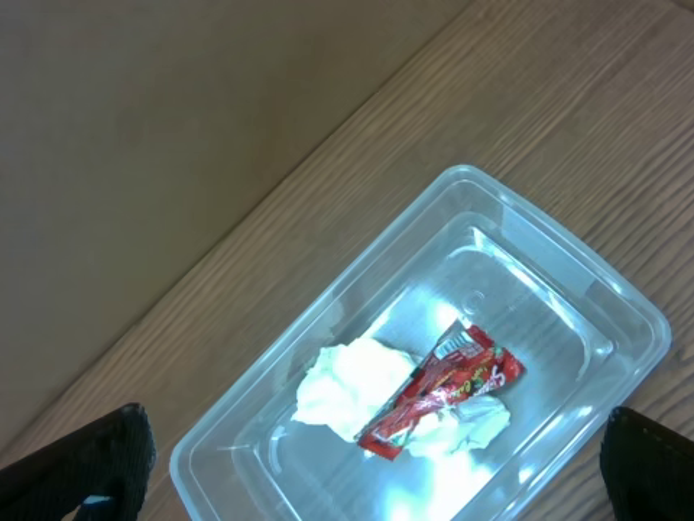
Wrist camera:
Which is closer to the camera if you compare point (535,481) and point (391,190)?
Point (535,481)
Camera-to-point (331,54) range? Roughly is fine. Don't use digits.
Forty-three centimetres
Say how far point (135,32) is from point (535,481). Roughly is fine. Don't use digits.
Thirty-nine centimetres
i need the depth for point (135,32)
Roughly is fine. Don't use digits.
Thirty-one centimetres
